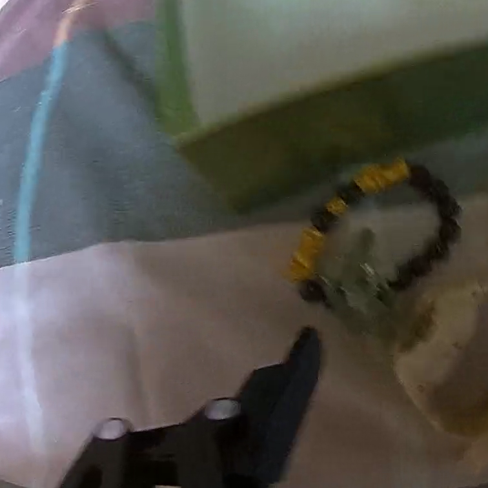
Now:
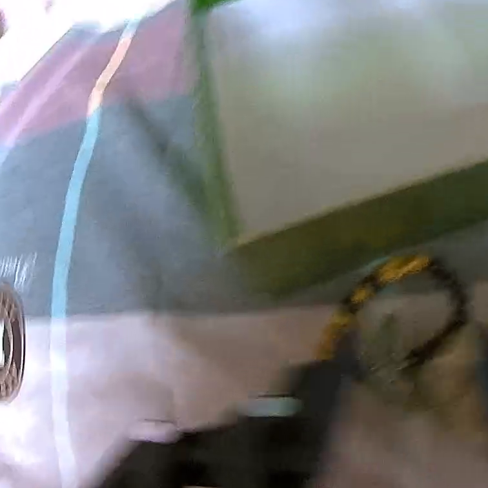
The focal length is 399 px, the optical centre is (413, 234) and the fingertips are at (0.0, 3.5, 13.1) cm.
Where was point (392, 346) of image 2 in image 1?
[368, 266]
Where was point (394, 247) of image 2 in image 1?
[374, 154]
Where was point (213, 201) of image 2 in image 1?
[168, 90]
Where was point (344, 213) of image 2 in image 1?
[311, 101]
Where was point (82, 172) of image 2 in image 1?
[47, 104]
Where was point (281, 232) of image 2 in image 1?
[240, 122]
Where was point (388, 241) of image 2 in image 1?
[368, 147]
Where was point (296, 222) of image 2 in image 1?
[256, 108]
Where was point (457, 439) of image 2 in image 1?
[443, 372]
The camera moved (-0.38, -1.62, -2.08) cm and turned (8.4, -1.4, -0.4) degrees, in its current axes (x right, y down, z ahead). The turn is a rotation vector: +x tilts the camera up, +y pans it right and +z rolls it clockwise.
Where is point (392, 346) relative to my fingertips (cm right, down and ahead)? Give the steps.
Same point in image 1: (368, 266)
Lens distortion: too large to triangulate
Estimated depth ≈ 19.0 cm
Right of the camera ≈ -1.0 cm
Down from the camera ≈ 5.5 cm
Offset = (right, down, depth) - fingertips = (-1.0, 5.5, 19.0) - (0.0, 3.5, 13.1) = (-1.0, 2.0, 5.9) cm
Would closing now pinch that exact spot? no
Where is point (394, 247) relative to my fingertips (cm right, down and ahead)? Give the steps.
Same point in image 1: (374, 154)
Lens distortion: small
With the camera's turn undone = (374, 154) rotated by (-8.4, 1.4, 0.4) degrees = (385, 213)
Disparity in y = 213 - 247 = -34 px
Pixels from centre = 213 - 234 = -21 px
Depth = (focal length × move down - pixels from centre × move ahead) / disparity = (399 × (-1.62) - (-21) × (-2.08)) / (-34) = (-646.38 - 43.68) / (-34) = -690.06 / (-34) = 20.3 cm
Right of the camera = (x - centre x) × depth / focal length = (394 - 413) × 20.3 / 399 = -1.0 cm
Down from the camera = (y - centre y) × depth / focal length = (247 - 234) × 20.3 / 399 = 0.7 cm
Offset = (right, down, depth) - fingertips = (-1.0, 0.7, 20.3) - (0.0, 3.5, 13.1) = (-1.0, -2.8, 7.2) cm
Would closing now pinch that exact spot? no
